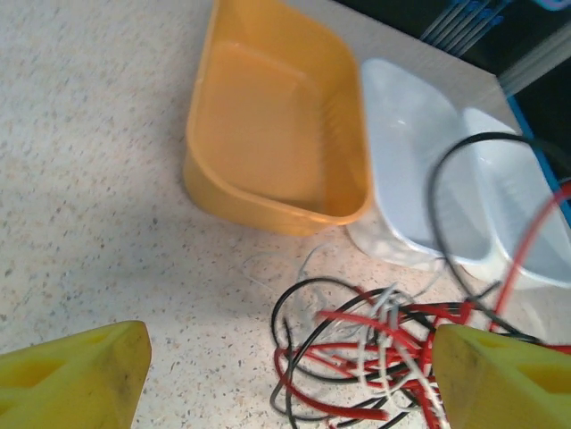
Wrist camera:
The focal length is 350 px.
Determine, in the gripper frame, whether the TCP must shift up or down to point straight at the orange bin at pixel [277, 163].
Down.
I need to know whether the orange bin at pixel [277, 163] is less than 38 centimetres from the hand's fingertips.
Yes.
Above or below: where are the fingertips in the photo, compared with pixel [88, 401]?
Above.
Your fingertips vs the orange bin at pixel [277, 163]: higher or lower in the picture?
Lower.
